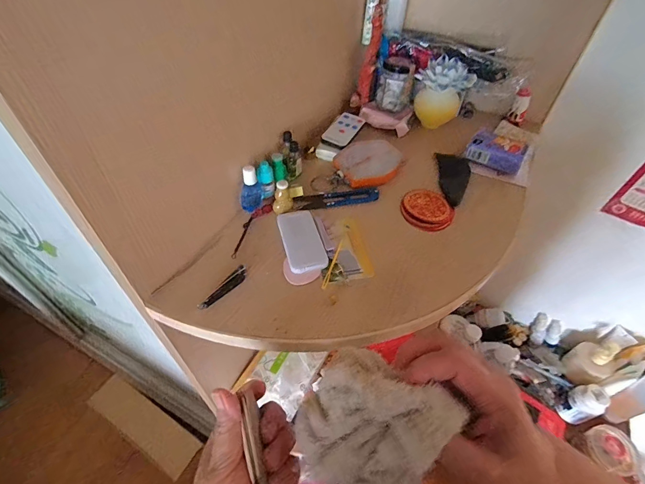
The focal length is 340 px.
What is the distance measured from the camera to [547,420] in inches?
27.29

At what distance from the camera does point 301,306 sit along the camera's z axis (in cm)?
32.2

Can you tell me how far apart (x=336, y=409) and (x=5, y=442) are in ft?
4.001

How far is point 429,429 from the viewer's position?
197mm

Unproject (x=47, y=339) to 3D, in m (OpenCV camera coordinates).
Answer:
(-1.334, 0.471, 1.638)

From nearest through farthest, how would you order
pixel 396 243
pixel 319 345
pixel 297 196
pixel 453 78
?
pixel 319 345, pixel 396 243, pixel 297 196, pixel 453 78

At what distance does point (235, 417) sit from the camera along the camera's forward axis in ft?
0.792

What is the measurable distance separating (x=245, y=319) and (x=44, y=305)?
3.849ft

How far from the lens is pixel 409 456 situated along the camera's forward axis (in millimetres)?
200

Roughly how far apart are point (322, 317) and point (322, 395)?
89 millimetres

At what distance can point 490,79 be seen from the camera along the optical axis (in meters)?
0.513

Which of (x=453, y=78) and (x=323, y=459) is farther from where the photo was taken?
(x=453, y=78)

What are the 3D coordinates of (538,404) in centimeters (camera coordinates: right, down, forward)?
(45.2, 34.2, 70.9)

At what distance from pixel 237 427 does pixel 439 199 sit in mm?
336

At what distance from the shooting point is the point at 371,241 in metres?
0.378

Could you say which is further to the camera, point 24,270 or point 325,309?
point 24,270

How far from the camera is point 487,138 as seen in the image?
47.2 centimetres

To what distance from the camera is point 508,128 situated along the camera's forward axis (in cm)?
53.0

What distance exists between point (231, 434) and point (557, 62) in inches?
29.23

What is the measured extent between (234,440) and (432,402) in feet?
0.453

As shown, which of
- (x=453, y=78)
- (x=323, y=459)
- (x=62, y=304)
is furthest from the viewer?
(x=62, y=304)

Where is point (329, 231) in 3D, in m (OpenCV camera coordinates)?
(0.008, -0.012, 0.385)

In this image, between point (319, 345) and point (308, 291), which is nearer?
point (319, 345)
